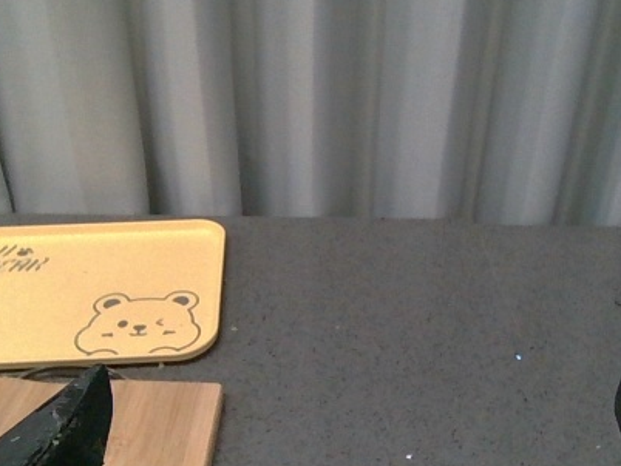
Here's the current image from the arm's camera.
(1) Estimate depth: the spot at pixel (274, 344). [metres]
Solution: 0.52 m.
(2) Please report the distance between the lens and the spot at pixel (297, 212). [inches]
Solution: 30 in.
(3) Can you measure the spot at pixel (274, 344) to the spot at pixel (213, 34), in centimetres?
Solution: 34 cm.
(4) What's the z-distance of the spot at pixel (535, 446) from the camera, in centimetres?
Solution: 43 cm.
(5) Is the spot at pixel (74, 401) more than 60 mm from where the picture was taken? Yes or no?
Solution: Yes.
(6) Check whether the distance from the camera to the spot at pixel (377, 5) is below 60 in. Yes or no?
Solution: Yes.
